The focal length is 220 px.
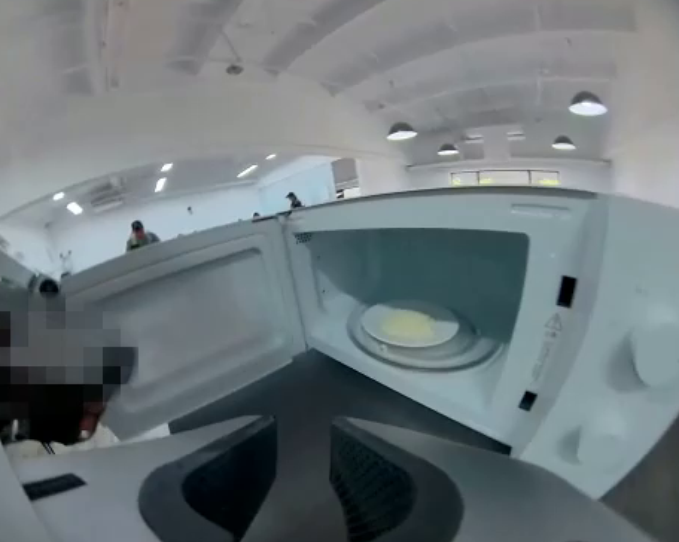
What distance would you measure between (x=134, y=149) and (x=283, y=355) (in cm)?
392.0

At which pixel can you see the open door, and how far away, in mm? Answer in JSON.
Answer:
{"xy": [188, 325], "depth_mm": 258}

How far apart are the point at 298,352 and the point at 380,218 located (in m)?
0.273

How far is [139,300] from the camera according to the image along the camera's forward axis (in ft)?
0.696

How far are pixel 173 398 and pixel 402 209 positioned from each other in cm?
38.1

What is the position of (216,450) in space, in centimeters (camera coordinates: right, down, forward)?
(-4.0, 6.0, 5.4)

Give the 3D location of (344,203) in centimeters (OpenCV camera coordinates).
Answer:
(0.7, -7.5, 25.1)

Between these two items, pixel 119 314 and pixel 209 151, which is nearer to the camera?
pixel 119 314

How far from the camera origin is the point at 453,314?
1.219 ft

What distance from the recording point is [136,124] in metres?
2.216

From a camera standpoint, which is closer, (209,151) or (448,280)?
(448,280)

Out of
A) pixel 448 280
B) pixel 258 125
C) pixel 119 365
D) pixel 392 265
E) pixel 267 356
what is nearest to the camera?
pixel 119 365

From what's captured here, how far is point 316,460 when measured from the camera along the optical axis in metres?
0.203

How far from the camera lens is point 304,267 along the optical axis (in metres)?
0.363

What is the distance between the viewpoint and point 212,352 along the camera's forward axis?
28.3 centimetres

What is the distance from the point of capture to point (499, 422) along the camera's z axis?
18.4 cm

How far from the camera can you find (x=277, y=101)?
11.783ft

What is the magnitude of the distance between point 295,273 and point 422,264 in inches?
10.88
